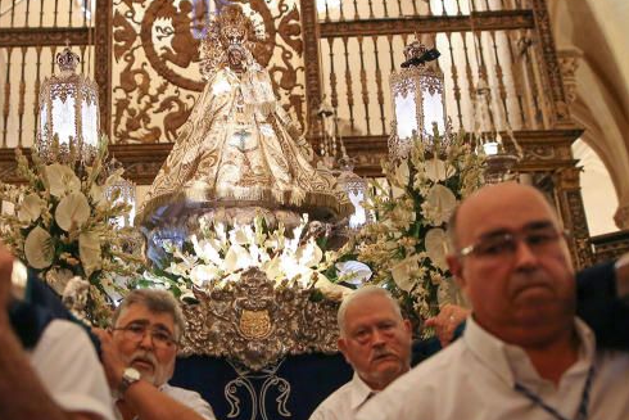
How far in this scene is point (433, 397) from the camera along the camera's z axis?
128 cm

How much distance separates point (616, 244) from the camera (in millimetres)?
5625

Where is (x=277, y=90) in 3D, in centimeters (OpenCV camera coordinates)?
(-32, -102, 626)

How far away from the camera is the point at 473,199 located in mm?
1373

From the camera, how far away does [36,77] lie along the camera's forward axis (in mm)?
6158

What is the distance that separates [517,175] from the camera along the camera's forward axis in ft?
18.8

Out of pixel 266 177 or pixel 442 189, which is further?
pixel 266 177

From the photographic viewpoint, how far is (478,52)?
6.52 metres

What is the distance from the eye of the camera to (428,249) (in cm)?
321

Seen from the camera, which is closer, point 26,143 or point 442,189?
point 442,189

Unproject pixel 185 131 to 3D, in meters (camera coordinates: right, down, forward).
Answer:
(-0.79, -0.48, 4.40)

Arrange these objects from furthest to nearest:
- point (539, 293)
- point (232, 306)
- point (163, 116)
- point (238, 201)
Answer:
point (163, 116) → point (238, 201) → point (232, 306) → point (539, 293)

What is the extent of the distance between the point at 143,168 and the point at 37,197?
297cm

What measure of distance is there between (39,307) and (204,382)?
205 centimetres

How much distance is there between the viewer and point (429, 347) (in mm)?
2379

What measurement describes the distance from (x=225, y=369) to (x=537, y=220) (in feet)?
6.67

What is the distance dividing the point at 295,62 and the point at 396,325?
180 inches

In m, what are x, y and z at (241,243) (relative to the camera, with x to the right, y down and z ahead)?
(-0.36, 0.16, 3.53)

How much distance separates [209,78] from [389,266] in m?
1.95

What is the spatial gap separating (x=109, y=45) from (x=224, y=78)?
2.09 meters

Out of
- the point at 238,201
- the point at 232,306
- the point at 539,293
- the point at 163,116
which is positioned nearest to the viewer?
the point at 539,293

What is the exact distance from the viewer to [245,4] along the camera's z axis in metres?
6.67

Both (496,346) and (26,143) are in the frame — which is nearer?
(496,346)
